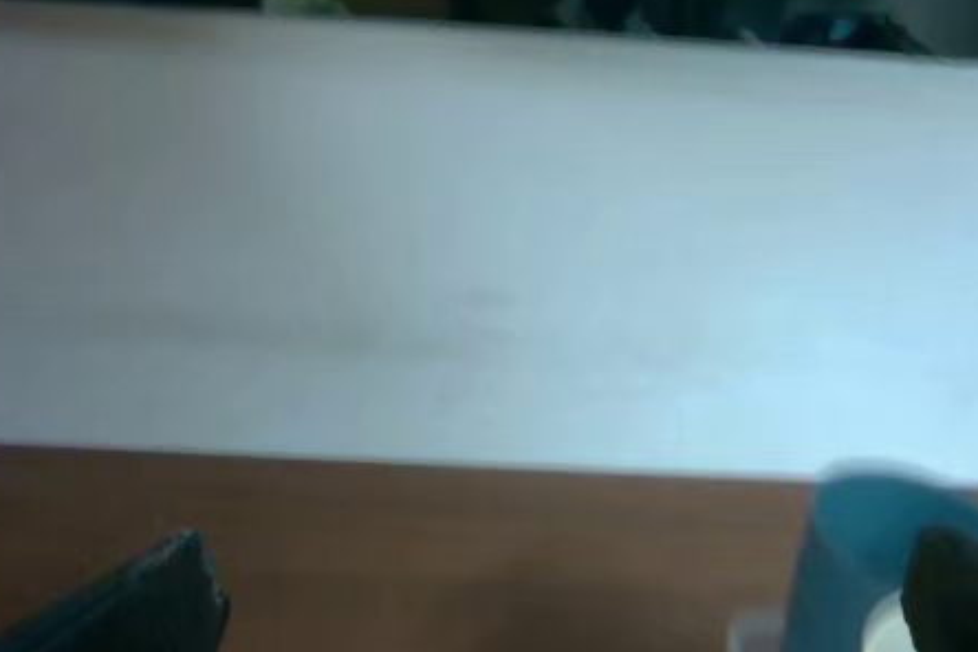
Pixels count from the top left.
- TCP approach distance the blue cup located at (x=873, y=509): 7.4 inches
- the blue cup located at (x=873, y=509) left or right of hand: Right
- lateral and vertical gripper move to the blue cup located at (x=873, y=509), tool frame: 5.6 inches right; 6.2 inches down
